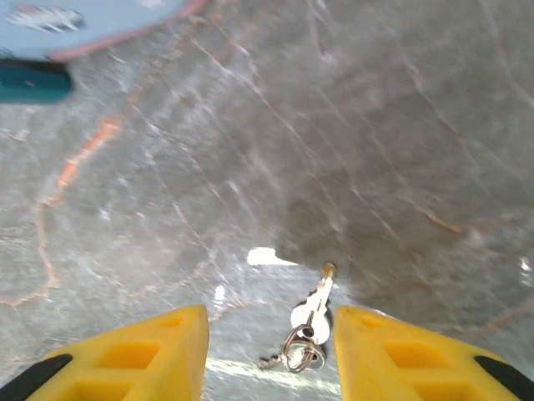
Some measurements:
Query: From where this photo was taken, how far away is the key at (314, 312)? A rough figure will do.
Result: 109 millimeters
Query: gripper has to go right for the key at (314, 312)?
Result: Yep
